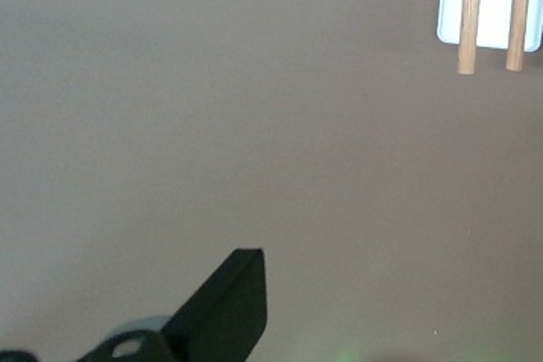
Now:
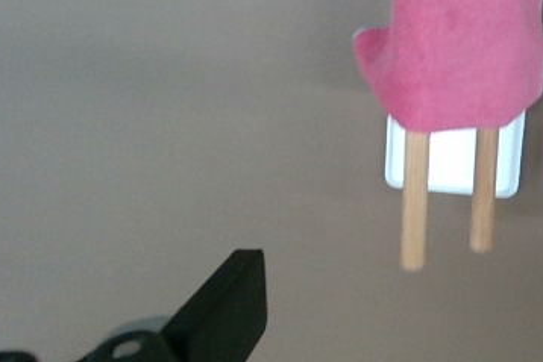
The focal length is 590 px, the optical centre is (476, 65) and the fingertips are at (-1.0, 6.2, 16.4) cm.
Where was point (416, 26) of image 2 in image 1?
out of view
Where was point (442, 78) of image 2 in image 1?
out of view
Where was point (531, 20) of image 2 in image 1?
out of view
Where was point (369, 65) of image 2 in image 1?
out of view
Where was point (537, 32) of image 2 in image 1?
out of view
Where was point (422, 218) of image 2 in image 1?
[474, 36]
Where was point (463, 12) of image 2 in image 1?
out of view
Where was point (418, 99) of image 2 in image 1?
out of view
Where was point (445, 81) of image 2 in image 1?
out of view
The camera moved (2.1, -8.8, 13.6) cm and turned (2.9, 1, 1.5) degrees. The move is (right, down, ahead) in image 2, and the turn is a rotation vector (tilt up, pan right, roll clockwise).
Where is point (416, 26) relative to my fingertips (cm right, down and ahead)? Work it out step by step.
Same point in image 1: out of view, so can't triangulate
Depth by eye ≈ 31.6 cm
Right of the camera = (x - centre x) × depth / focal length = (416 - 476) × 31.6 / 590 = -3.2 cm
Down from the camera = (y - centre y) × depth / focal length = (26 - 65) × 31.6 / 590 = -2.1 cm
Offset = (right, down, depth) - fingertips = (-3.2, -2.1, 31.6) - (-1.0, 6.2, 16.4) = (-2.2, -8.3, 15.2) cm
Between the fingers? no
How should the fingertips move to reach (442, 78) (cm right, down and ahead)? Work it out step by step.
Same point in image 1: out of view, so can't triangulate
Depth by eye ≈ 32.4 cm
Right of the camera = (x - centre x) × depth / focal length = (442 - 476) × 32.4 / 590 = -1.9 cm
Down from the camera = (y - centre y) × depth / focal length = (78 - 65) × 32.4 / 590 = 0.7 cm
Offset = (right, down, depth) - fingertips = (-1.9, 0.7, 32.4) - (-1.0, 6.2, 16.4) = (-0.9, -5.5, 16.0) cm
Between the fingers? no
